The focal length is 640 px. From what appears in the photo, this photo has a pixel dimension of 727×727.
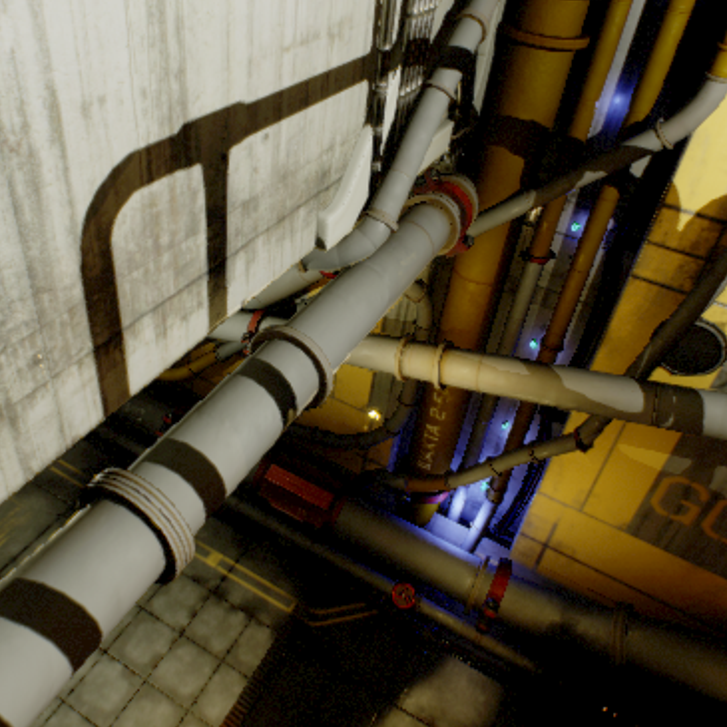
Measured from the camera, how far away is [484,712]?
9.68 metres

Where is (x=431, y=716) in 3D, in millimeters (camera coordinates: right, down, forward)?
(934, 4873, 9545)

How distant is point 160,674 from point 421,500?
183 inches

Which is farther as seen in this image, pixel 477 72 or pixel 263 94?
pixel 477 72

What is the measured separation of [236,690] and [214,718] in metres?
0.44

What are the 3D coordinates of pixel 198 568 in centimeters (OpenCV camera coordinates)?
(-270, 326, 1070)

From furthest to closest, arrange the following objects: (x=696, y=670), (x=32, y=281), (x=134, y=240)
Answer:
(x=696, y=670) > (x=134, y=240) > (x=32, y=281)

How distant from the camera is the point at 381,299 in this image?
492cm

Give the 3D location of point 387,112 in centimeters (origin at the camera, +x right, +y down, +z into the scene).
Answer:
(18, -196, 476)

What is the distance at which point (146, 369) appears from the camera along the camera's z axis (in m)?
3.45

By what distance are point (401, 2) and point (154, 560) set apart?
13.2ft

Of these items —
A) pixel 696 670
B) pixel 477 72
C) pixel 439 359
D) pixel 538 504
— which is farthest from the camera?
pixel 538 504

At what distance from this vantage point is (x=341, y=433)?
11.6 metres

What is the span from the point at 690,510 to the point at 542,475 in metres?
1.99

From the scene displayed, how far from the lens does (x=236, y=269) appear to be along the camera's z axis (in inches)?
152

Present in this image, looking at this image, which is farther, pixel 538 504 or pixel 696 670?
pixel 538 504

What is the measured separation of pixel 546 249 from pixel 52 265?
6.55 metres

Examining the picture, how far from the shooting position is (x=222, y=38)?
287cm

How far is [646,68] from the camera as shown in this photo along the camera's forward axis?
20.6 feet

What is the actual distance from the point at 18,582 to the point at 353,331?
2.58 metres

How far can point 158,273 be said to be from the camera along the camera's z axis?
319cm

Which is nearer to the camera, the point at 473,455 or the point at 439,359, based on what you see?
the point at 439,359

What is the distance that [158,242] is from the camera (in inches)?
121
